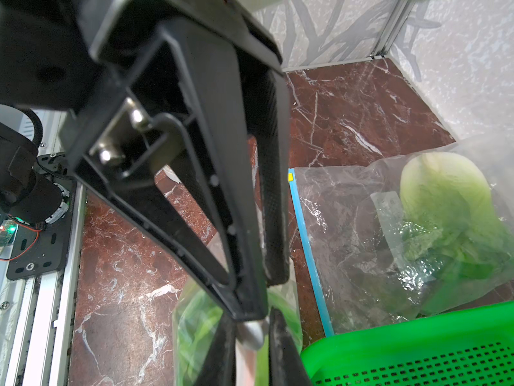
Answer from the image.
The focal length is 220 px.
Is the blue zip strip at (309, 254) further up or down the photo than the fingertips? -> In the photo, the blue zip strip at (309, 254) appears further up.
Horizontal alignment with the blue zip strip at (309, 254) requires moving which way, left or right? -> Right, I think.
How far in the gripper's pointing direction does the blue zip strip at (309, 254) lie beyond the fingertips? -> It's 7.7 inches.
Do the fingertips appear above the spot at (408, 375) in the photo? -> Yes.
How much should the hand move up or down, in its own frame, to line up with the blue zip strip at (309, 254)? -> You'd move 5.4 inches down.
